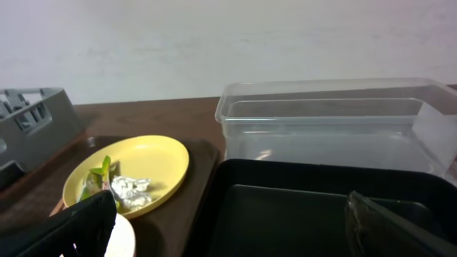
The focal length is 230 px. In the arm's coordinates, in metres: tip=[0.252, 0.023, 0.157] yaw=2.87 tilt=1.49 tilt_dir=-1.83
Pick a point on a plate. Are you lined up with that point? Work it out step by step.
Plate: at (154, 160)
Going straight down, the gripper lands: below the picture
Gap right in the picture ≈ -0.146 m
Gap up in the picture ≈ 0.249 m
Picture right, in the arm's axes = (cos(yaw), sin(yaw)) = (cos(2.87), sin(2.87)) = (-0.963, 0.268)
Picture up, in the arm's axes = (-sin(yaw), cos(yaw)) = (-0.268, -0.963)
Move = gap right × picture right + gap up × picture up = -0.146 × (-0.963, 0.268) + 0.249 × (-0.268, -0.963) = (0.074, -0.279) m
New position = tip + move = (0.252, 0.023) + (0.074, -0.279) = (0.326, -0.256) m
Distance to move = √(0.074² + (-0.279)²) = 0.289 m
Lined up (within 0.02 m)? 0.289 ≥ 0.02, so no
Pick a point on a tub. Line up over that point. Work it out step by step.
Tub: at (328, 122)
Going straight down, the gripper lands: below the picture
Gap right in the picture ≈ 0.118 m
Gap up in the picture ≈ 0.194 m
Picture right, in the arm's axes = (cos(yaw), sin(yaw)) = (cos(2.87), sin(2.87)) = (-0.963, 0.268)
Picture up, in the arm's axes = (-sin(yaw), cos(yaw)) = (-0.268, -0.963)
Move = gap right × picture right + gap up × picture up = 0.118 × (-0.963, 0.268) + 0.194 × (-0.268, -0.963) = (-0.166, -0.155) m
New position = tip + move = (0.252, 0.023) + (-0.166, -0.155) = (0.086, -0.132) m
Distance to move = √((-0.166)² + (-0.155)²) = 0.227 m
Lined up to begin with (within 0.02 m)? 0.227 ≥ 0.02, so no
